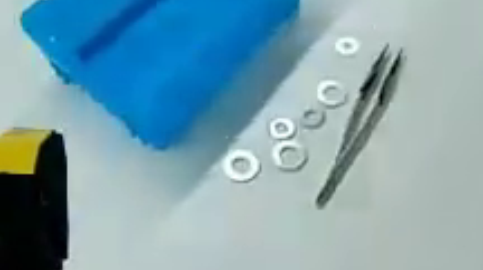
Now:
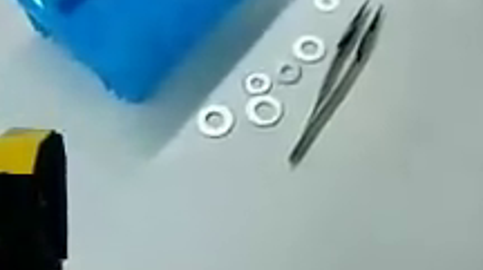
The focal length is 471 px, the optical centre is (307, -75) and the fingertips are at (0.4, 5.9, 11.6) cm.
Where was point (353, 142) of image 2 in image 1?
[377, 184]
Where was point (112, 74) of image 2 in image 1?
[138, 121]
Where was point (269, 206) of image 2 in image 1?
[295, 246]
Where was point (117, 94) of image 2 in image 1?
[142, 141]
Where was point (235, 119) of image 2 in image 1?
[261, 163]
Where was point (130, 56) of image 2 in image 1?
[155, 103]
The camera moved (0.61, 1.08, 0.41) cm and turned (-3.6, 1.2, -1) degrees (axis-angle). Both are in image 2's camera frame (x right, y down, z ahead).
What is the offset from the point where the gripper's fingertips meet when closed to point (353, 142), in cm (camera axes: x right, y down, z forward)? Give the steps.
Same point in image 1: (377, 184)
Lens distortion: too large to triangulate
Depth by eye ≈ 22.8 cm
Right of the camera ≈ 2.5 cm
Down from the camera ≈ 11.4 cm
Offset = (right, down, depth) - fingertips = (2.5, 11.4, 22.8) - (0.4, 5.9, 11.6) = (2.1, 5.5, 11.2) cm
Would the fingertips close on that exact spot? no
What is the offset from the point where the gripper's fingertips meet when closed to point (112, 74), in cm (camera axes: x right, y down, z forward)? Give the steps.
Same point in image 1: (138, 121)
Lens distortion: noticeable, but triangulation still works here
Without the rotation = (138, 121) rotated by (3.6, -1.2, 1) degrees = (128, 85)
Shift in x = 128 - 112 = 16 px
Pixels from centre = 128 - 307 = -179 px
Depth = (focal length · move right - pixels from centre · move ahead) / shift = (471 · 0.61 - (-179) · 0.41) / 16 = (287.31 - (-73.39)) / 16 = 360.7 / 16 = 22.5 cm
Right of the camera ≈ -10.2 cm
Down from the camera ≈ 7.9 cm
Offset = (right, down, depth) - fingertips = (-10.2, 7.9, 22.5) - (0.4, 5.9, 11.6) = (-10.6, 2.0, 10.9) cm
Would the fingertips close on that exact spot? no
